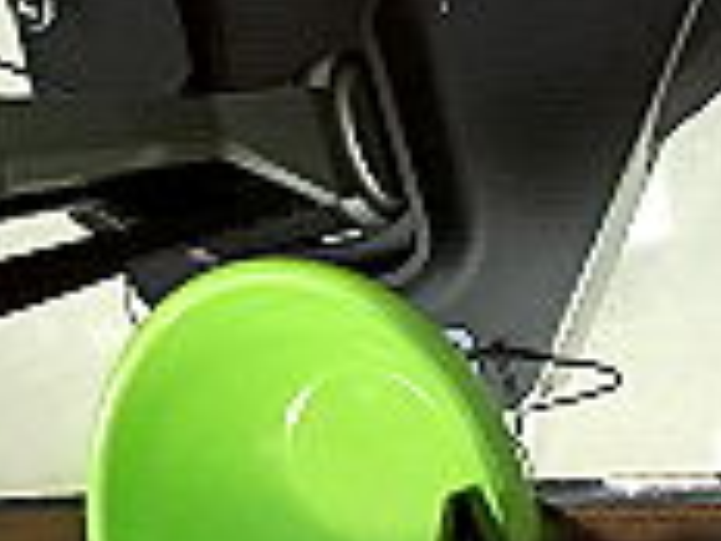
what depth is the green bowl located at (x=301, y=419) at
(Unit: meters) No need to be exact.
0.18m, roughly.

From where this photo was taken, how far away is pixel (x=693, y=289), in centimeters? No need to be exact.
It's roughly 64cm from the lens.

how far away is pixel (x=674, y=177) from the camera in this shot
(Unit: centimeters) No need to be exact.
Approximately 62cm.

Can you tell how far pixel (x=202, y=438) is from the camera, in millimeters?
Roughly 178mm.

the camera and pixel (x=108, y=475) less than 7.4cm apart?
Nope

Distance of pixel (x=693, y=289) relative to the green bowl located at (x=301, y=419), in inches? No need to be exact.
Straight line: 24in.

